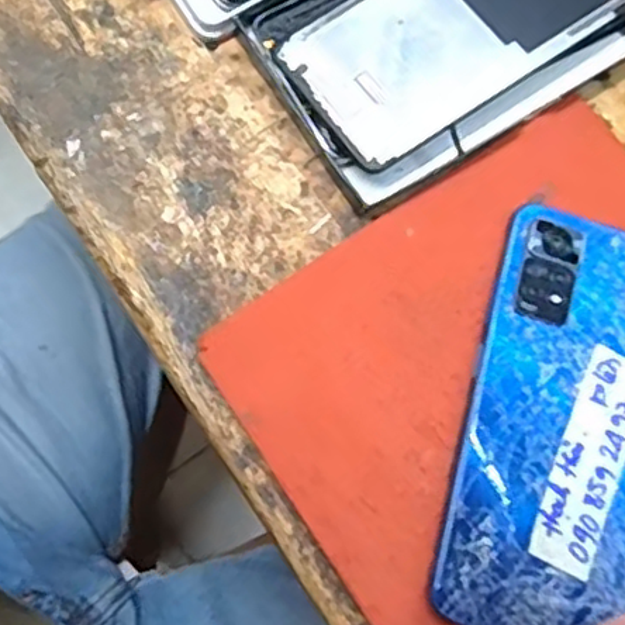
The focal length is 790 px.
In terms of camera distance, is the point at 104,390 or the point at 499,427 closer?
the point at 499,427

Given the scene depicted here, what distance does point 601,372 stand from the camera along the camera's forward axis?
0.335 m

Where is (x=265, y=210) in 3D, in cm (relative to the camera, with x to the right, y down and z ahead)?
(-2.1, -4.4, 33.9)

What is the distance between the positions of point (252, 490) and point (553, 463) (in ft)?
0.372

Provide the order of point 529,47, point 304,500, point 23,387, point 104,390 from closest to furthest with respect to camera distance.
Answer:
point 304,500, point 529,47, point 23,387, point 104,390

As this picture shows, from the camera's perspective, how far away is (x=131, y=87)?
1.105ft

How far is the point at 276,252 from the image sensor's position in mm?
336

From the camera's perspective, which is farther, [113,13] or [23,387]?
[23,387]

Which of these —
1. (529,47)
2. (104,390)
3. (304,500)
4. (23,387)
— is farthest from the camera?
(104,390)

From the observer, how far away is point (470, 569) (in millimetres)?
310

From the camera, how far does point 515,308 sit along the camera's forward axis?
334mm

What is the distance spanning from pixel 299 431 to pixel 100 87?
0.554ft

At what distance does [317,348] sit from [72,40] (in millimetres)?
174

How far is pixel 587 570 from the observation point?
32.0 cm

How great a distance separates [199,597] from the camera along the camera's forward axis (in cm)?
52.3

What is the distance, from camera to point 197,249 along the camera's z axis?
331mm

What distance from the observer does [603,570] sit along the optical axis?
1.054ft

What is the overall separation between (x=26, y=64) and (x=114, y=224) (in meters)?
0.085

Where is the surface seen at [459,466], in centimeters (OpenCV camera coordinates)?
(5.2, 5.6, 31.8)

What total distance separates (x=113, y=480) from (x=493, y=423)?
0.997 ft

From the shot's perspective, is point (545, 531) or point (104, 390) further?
point (104, 390)

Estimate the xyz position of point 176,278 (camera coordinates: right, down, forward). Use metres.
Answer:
(-0.057, -0.014, 0.327)

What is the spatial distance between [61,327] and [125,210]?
0.224 meters
